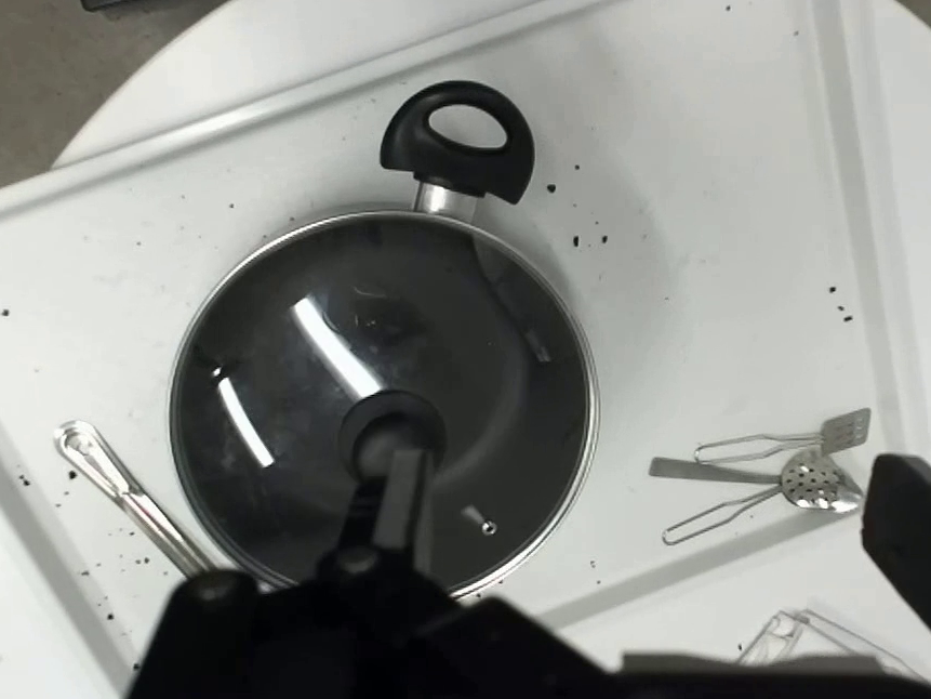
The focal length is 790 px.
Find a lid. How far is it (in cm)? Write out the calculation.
Location: (387, 310)
Endpoints: (173, 389), (590, 409)
Size in pixels = √((590 − 173)² + (409 − 389)²) = 417 px
True size ≈ 25.5 cm
Distance = focal length × true size ÷ size in pixels = 790 × 25.5 ÷ 417 = 48.3 cm
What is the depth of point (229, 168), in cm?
52.3
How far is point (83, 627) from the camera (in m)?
0.603
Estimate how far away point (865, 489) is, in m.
0.640
